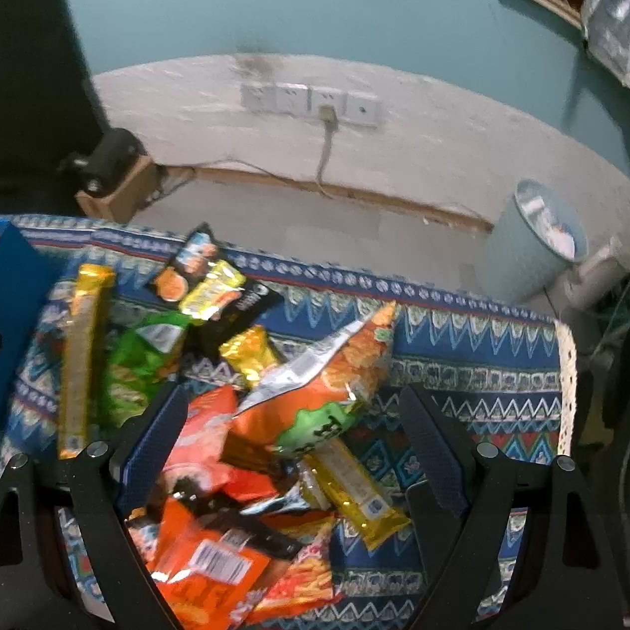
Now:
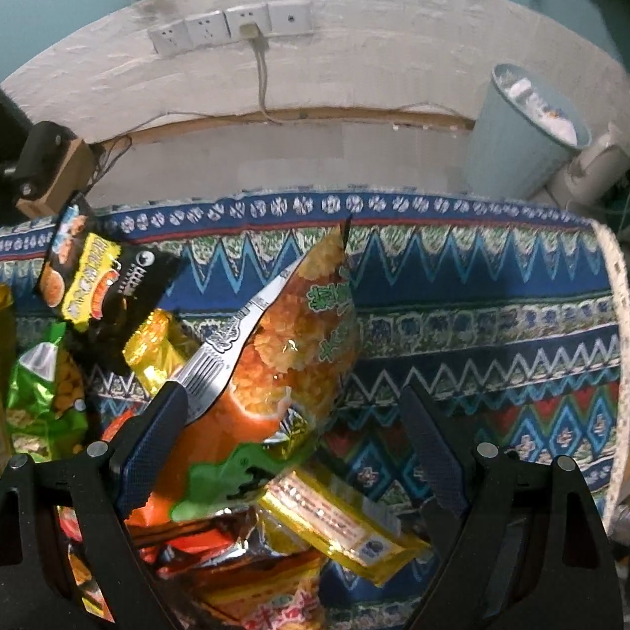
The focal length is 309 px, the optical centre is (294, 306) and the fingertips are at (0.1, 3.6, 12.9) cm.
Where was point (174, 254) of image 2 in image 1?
[276, 292]
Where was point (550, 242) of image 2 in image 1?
[517, 331]
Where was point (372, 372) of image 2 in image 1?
[388, 394]
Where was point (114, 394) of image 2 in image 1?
[200, 377]
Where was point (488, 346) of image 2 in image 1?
[463, 391]
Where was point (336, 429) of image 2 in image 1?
[359, 426]
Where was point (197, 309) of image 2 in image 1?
[281, 332]
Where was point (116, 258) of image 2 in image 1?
[242, 283]
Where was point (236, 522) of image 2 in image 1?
[281, 479]
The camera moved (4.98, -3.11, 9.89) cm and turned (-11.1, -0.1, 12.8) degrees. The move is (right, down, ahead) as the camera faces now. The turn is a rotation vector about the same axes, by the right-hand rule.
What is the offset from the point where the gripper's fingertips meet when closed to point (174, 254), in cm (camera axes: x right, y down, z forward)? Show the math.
Match in image 1: (276, 292)
Lens distortion: too large to triangulate
Depth ≈ 17.4 cm
Right of the camera ≈ -7.2 cm
Down from the camera ≈ -3.1 cm
From the fingertips = (right, down, depth) - fingertips = (-7.2, -3.1, 17.4) - (0.1, 3.6, 12.9) = (-7.3, -6.7, 4.5) cm
Is that point where the fingertips would close? no
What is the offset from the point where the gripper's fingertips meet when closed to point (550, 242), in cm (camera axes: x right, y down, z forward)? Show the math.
Match in image 1: (517, 331)
Lens distortion: too large to triangulate
Depth ≈ 15.6 cm
Right of the camera ≈ 17.8 cm
Down from the camera ≈ -4.4 cm
From the fingertips = (right, down, depth) - fingertips = (17.8, -4.4, 15.6) - (0.1, 3.6, 12.9) = (17.7, -8.0, 2.7) cm
Is that point where the fingertips would close? no
